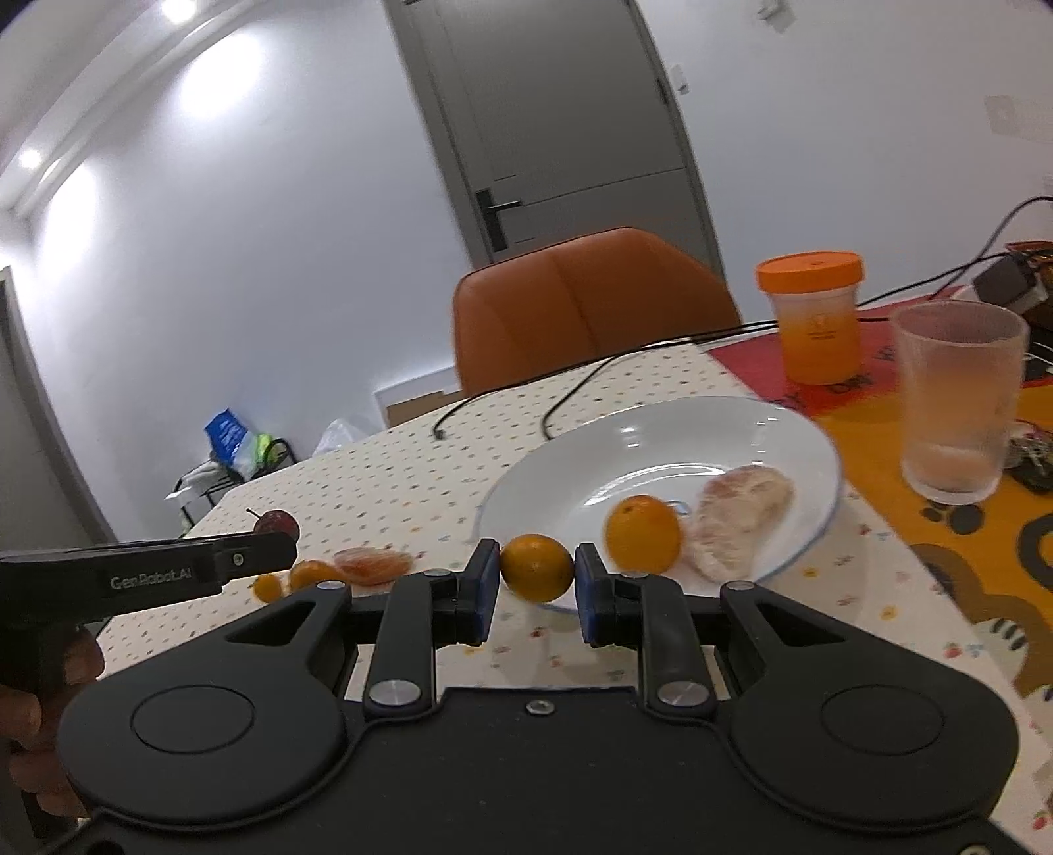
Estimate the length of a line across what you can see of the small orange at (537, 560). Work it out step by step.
Real size ≈ 1.9 cm
Endpoints: (537, 534), (537, 603)
Size in pixels = 603 − 534 = 69 px
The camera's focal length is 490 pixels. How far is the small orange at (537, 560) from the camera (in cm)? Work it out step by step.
Distance = focal length × real size / size in pixels = 490 × 1.9 / 69 = 13.5 cm
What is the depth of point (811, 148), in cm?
83.8
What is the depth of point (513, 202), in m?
1.591
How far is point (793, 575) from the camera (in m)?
0.211
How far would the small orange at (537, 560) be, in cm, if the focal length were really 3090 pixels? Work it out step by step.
Distance = focal length × real size / size in pixels = 3090 × 1.9 / 69 = 85.1 cm
